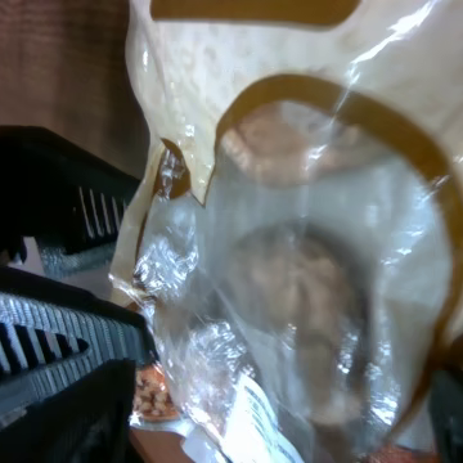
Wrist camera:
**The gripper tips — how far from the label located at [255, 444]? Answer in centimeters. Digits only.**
4.2

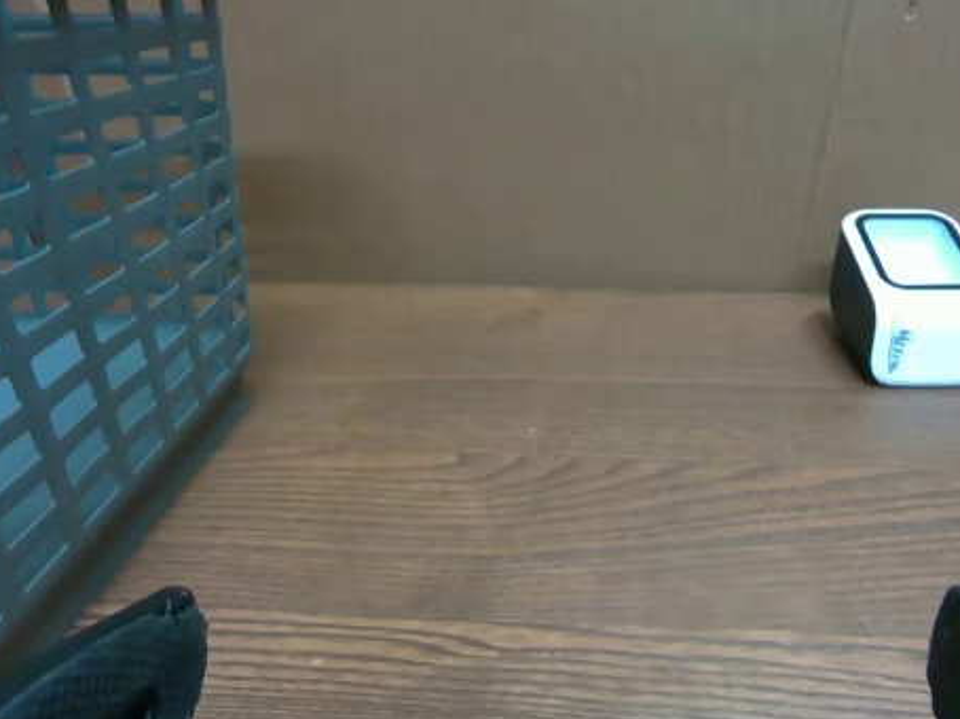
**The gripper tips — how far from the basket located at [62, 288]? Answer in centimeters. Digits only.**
25.7

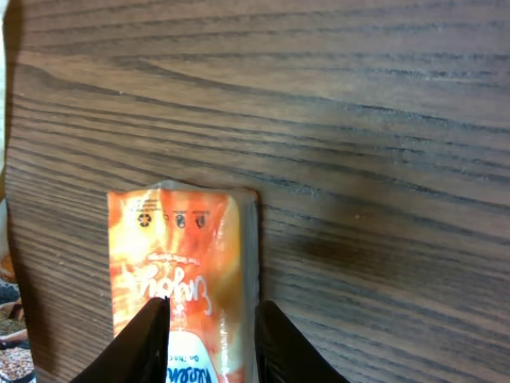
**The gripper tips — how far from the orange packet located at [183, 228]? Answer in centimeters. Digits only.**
3.0

